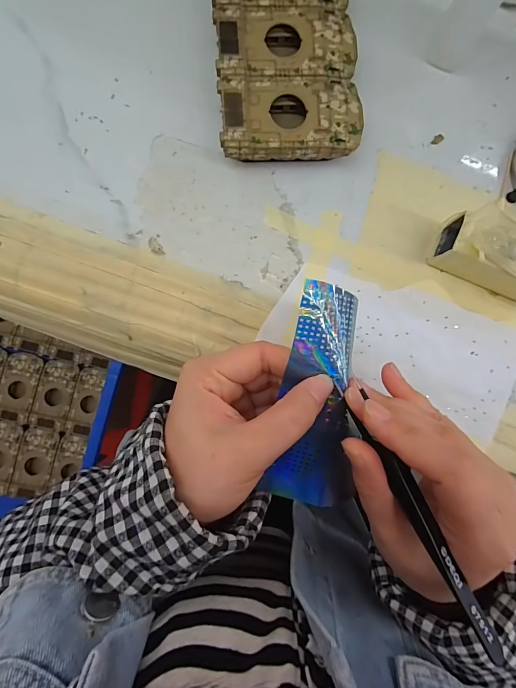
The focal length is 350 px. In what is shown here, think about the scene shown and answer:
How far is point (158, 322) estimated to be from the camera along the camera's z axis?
0.770 ft

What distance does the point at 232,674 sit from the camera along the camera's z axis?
16.4 centimetres

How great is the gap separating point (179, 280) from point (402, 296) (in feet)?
0.522

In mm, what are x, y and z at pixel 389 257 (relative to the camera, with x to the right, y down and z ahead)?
(97, -64, 255)

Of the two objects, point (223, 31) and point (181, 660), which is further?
point (223, 31)

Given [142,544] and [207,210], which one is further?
[207,210]

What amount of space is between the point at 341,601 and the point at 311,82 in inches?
13.73

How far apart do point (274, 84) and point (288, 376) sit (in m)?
0.199

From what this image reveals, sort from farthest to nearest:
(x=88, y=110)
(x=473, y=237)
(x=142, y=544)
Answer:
(x=88, y=110) > (x=473, y=237) > (x=142, y=544)

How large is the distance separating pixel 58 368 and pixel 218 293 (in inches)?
14.70

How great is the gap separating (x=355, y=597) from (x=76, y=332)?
0.862 ft

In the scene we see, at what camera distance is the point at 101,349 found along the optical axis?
24.7 centimetres

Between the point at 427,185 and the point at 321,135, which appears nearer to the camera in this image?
the point at 321,135

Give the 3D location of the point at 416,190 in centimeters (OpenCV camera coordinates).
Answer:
(12.0, -11.6, 26.2)

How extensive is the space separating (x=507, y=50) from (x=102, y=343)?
1.253 feet

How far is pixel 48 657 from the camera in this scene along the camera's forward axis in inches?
5.76

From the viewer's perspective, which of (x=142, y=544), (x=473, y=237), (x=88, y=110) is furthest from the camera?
(x=88, y=110)

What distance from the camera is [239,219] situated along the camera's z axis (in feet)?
0.821

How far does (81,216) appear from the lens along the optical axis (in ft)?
0.800

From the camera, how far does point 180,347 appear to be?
9.26 inches

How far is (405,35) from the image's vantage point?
0.884 feet

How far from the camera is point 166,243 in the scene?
0.247 meters

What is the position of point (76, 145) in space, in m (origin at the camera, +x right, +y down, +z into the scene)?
(-0.129, -0.141, 0.246)
